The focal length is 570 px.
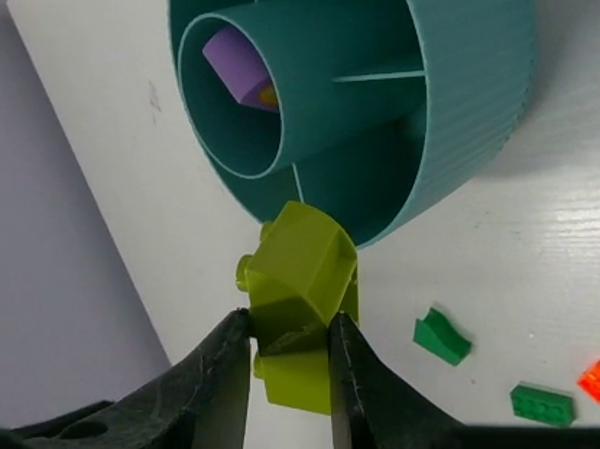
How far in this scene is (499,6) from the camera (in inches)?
7.69

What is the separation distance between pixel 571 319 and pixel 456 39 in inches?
6.62

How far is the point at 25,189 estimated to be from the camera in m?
0.700

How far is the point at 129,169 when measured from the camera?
594 mm

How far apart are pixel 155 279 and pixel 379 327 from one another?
355 millimetres

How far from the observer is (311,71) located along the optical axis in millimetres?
196

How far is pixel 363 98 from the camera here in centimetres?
21.7

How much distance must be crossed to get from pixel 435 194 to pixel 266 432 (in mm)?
471

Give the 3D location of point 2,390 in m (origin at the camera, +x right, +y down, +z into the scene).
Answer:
(-0.356, 0.199, 0.670)

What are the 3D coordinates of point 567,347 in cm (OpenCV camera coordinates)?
(13.7, 6.3, 28.5)

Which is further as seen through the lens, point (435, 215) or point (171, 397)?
point (435, 215)

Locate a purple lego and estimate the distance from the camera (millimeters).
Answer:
[234, 64], 199 millimeters

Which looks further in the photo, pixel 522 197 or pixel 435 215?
pixel 435 215

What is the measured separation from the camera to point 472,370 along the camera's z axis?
0.341 m

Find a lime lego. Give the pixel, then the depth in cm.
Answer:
(300, 290), 13.1 cm

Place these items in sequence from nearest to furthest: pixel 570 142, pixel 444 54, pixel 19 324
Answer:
1. pixel 444 54
2. pixel 570 142
3. pixel 19 324

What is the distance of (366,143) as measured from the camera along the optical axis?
26.0 cm

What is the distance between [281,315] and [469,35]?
0.363 feet

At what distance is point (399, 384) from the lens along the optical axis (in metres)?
0.094
